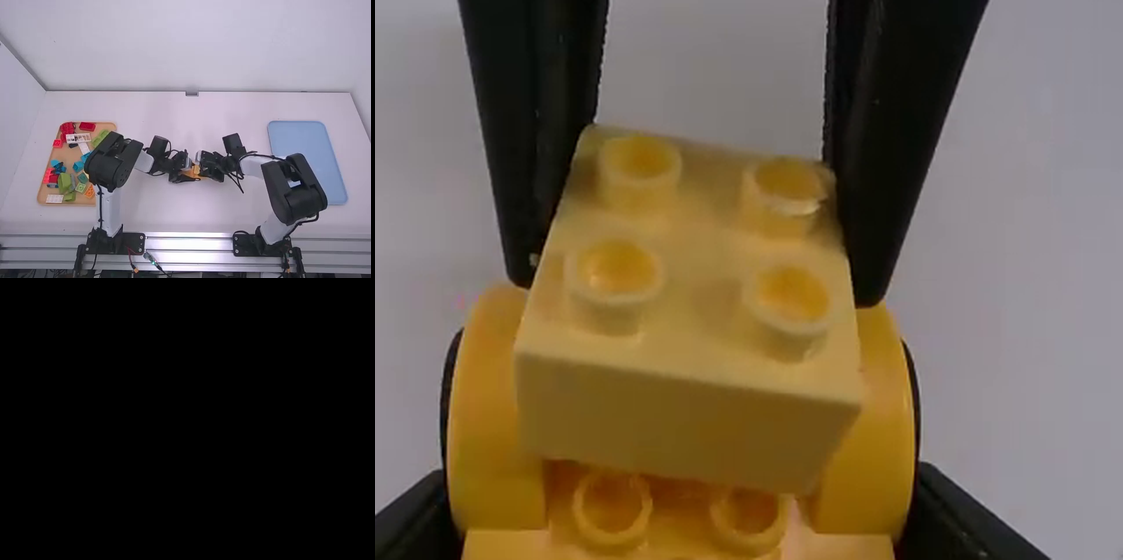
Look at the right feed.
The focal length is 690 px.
Right now, the studs located at (750, 512) is 1.9 centimetres from the gripper tips.
